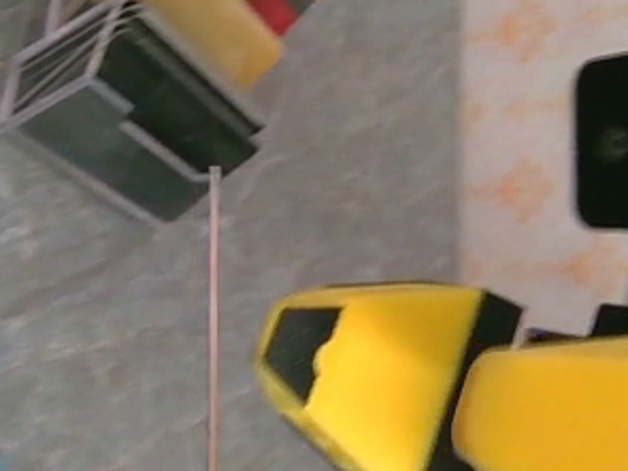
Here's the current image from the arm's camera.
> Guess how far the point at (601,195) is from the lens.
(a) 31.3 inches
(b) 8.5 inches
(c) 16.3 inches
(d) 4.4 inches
b
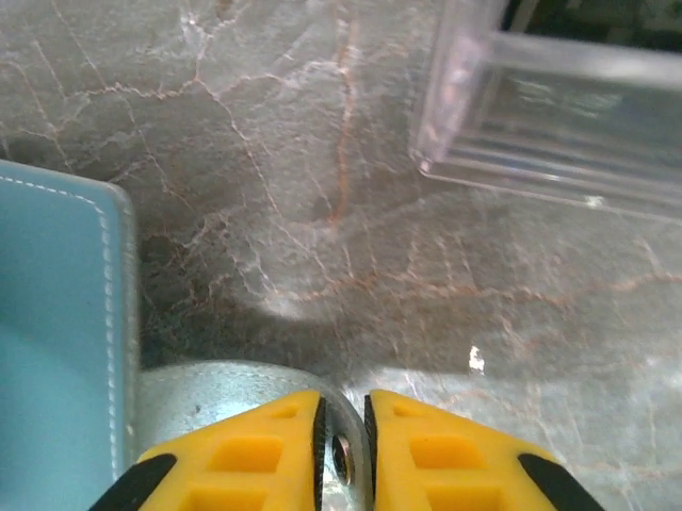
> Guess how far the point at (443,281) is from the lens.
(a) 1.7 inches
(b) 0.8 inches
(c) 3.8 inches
c
